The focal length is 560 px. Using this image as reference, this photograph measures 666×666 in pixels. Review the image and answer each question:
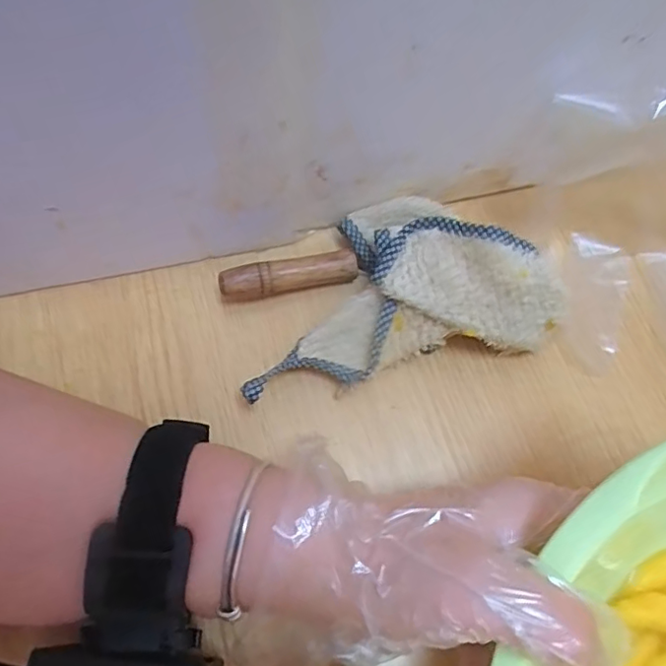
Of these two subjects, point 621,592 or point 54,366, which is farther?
point 54,366

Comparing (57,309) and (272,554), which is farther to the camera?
(57,309)

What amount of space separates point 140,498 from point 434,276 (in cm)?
16.8

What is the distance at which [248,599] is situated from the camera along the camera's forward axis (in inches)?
8.27

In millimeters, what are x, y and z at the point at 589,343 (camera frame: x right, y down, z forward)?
(143, 6, 313)

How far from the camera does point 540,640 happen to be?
162 millimetres

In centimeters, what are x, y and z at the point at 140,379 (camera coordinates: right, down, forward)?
(-10.1, 2.5, 29.5)

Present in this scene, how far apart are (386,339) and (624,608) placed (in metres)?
0.153

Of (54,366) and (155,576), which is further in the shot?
(54,366)

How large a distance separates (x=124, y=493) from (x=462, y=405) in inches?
6.72

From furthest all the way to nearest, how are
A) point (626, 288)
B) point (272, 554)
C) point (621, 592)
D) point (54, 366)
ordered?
point (626, 288)
point (54, 366)
point (621, 592)
point (272, 554)

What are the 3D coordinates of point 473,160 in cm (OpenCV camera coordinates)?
(7.8, -9.6, 31.1)

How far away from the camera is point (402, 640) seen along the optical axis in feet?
0.599

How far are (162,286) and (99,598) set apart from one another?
0.168 metres

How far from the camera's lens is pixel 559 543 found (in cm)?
18.2

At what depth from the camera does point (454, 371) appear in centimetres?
30.3

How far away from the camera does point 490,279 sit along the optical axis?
274 mm

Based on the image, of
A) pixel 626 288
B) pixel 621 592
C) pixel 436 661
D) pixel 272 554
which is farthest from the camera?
pixel 626 288

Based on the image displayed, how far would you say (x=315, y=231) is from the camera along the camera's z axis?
32.8cm

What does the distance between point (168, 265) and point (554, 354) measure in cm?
22.1

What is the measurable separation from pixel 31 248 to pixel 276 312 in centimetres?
13.3

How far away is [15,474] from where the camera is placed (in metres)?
0.202

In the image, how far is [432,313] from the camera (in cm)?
27.7
